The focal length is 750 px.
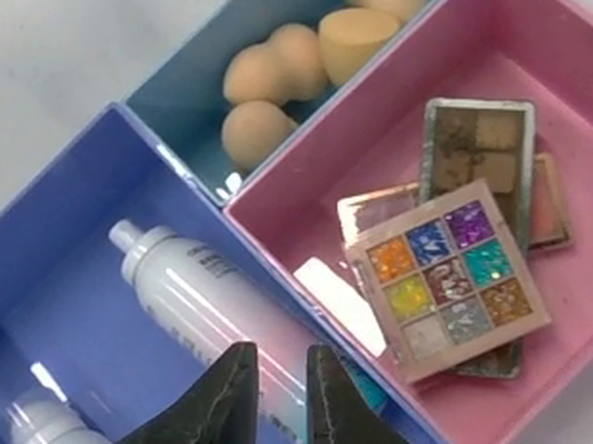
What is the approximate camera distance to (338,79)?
0.36 m

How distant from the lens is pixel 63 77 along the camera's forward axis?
44.3cm

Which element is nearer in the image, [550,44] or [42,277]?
[550,44]

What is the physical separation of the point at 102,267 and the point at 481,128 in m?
0.21

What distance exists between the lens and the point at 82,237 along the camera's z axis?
15.89 inches

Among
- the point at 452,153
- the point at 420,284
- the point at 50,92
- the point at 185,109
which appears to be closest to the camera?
the point at 420,284

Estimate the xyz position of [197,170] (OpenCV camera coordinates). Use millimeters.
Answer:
(-52, -27, 401)

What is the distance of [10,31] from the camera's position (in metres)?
0.46

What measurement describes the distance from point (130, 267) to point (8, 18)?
20.3 centimetres

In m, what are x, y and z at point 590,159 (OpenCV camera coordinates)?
(0.144, -0.031, 0.365)

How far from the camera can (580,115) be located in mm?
371

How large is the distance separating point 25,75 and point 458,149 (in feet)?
0.85

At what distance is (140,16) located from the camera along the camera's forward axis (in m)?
0.44

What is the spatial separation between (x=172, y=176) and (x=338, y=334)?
151 mm

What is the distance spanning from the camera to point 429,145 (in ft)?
1.17

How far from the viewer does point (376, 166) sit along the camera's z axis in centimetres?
38.5

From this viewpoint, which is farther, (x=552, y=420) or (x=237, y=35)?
(x=237, y=35)

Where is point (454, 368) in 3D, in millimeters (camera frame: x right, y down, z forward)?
(73, 68, 341)

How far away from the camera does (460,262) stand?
0.33 m

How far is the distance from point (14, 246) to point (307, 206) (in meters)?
0.14

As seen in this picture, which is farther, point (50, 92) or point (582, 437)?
point (50, 92)

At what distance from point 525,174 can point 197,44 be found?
0.16 m

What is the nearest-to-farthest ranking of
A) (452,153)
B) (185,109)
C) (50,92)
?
(452,153)
(185,109)
(50,92)
